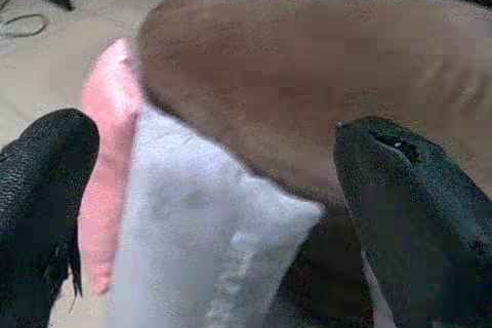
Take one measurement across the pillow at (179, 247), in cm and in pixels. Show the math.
Physical size ≈ 20.4 cm
Opposite edges: (124, 218), (273, 297)
Apparent size = √((273 - 124)² + (297 - 218)²) = 169 px
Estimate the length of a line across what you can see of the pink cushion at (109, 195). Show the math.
Physical size ≈ 43.9 cm
Opposite edges: (107, 289), (113, 44)
Apparent size = √((113 - 107)² + (289 - 44)²) = 245 px
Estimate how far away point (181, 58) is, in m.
0.62
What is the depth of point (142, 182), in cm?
51.5
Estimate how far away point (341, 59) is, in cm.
54.1
